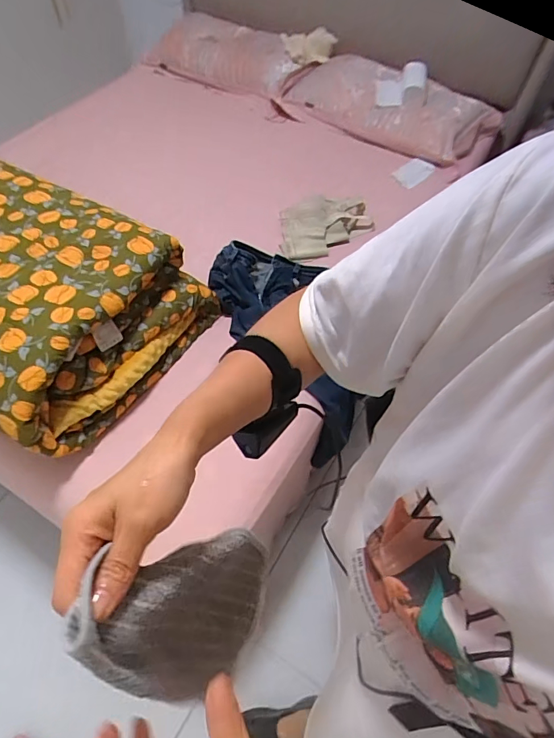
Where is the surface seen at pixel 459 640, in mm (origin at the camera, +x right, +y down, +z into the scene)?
(115, 170, 275)

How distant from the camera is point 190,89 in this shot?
179.5 centimetres

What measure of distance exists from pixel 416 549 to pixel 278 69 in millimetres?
1855

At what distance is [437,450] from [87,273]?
0.798m

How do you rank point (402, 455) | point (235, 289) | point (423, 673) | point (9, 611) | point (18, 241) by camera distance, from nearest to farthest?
point (402, 455) → point (423, 673) → point (18, 241) → point (235, 289) → point (9, 611)

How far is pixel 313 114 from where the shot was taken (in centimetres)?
163.8

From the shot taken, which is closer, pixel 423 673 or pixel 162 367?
pixel 423 673

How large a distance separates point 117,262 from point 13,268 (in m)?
0.194

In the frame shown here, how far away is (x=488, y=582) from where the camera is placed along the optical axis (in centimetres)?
24.6

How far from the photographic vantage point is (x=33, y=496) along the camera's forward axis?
91.6 centimetres

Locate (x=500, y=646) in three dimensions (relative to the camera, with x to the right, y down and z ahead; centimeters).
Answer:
(12.9, 16.0, 25.3)

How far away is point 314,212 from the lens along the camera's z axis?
129.5 cm

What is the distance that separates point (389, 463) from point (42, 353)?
652 mm

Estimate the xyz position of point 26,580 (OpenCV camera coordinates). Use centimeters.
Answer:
(-69.8, 58.8, 122.2)

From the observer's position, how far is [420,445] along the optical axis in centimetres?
30.6

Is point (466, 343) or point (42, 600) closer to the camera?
point (466, 343)

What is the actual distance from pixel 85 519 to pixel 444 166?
1.574m

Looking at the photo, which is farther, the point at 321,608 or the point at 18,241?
the point at 321,608

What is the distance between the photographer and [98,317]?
82.6 cm

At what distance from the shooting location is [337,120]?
161.2 centimetres

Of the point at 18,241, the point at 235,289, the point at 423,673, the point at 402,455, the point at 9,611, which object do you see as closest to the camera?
the point at 402,455

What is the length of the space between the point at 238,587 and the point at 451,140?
5.153 ft

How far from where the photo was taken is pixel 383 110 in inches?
60.32
